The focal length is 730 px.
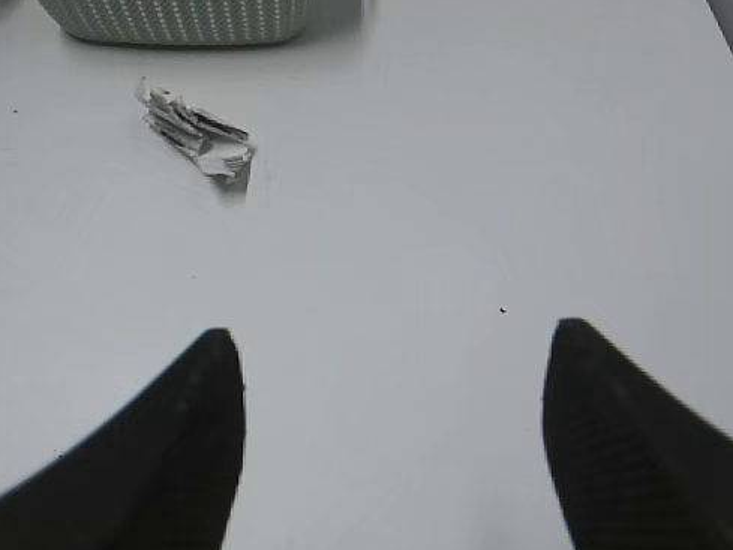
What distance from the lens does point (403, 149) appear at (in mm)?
443

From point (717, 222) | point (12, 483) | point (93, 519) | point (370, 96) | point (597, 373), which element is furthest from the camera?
point (370, 96)

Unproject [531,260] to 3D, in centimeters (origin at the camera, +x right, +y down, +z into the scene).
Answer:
(9.0, -0.8, 39.6)

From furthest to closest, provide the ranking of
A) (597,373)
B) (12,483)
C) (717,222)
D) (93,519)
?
(717,222)
(12,483)
(597,373)
(93,519)

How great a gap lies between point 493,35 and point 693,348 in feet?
0.842

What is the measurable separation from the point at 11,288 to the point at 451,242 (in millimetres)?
232

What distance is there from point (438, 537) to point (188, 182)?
241 mm

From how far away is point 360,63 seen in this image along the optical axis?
48.7cm

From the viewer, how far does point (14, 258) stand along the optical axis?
404 mm

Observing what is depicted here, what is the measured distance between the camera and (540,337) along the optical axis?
370mm

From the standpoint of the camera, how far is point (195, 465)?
0.321ft

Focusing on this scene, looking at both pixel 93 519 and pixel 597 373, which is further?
pixel 597 373

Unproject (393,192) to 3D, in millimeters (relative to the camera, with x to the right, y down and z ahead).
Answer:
(16, -48, 424)

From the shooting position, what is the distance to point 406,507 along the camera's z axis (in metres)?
0.327

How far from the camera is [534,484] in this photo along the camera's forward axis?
1.084 feet

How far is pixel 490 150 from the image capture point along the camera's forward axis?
17.34 inches

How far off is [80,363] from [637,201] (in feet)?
1.017

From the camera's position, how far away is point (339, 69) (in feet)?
1.590

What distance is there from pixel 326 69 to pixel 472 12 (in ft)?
0.392

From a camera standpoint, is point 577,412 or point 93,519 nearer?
point 93,519

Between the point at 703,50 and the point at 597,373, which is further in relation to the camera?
the point at 703,50

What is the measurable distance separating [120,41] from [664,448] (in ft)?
1.611

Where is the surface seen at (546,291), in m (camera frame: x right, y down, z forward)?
(0.095, 0.009, 0.385)
